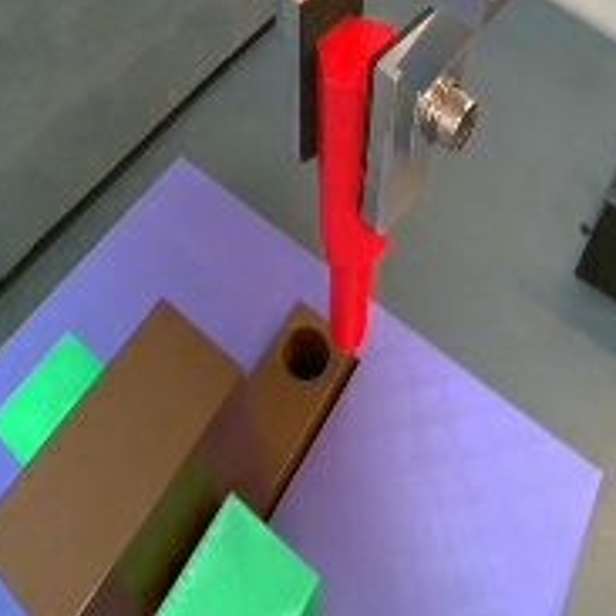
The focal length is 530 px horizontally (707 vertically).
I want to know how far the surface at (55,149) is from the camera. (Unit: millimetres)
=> 329 mm
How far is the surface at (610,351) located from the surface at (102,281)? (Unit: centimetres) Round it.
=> 27 cm
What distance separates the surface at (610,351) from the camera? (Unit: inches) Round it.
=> 11 in
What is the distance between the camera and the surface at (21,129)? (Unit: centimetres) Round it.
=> 32 cm
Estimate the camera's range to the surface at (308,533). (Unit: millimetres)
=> 196 mm
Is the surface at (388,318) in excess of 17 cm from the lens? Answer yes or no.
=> yes
